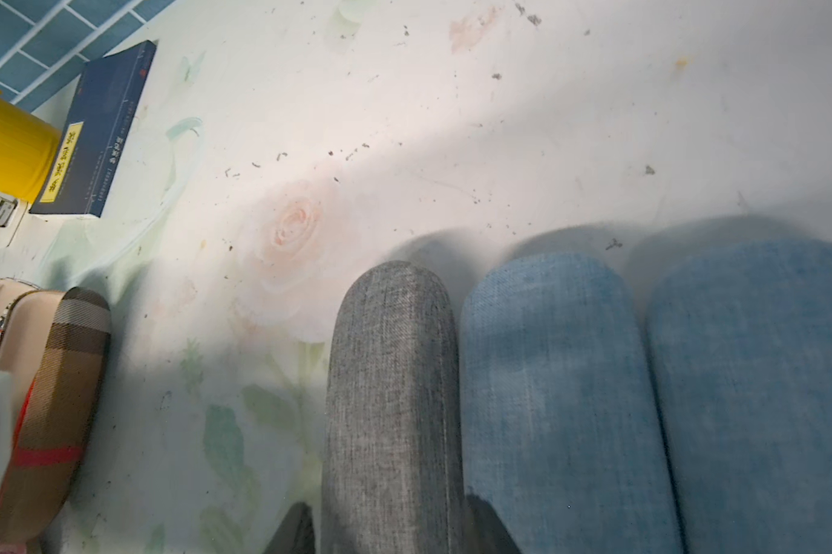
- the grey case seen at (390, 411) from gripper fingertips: 2.3 in
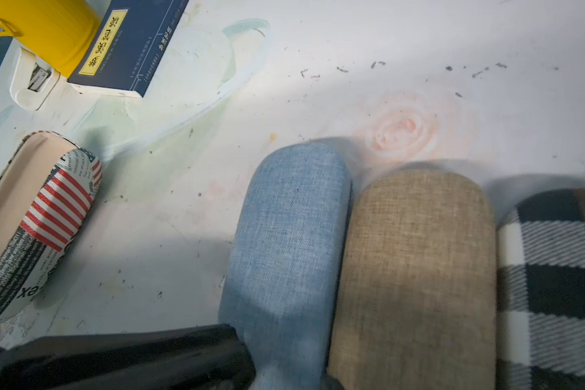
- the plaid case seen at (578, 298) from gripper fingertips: 4.3 in
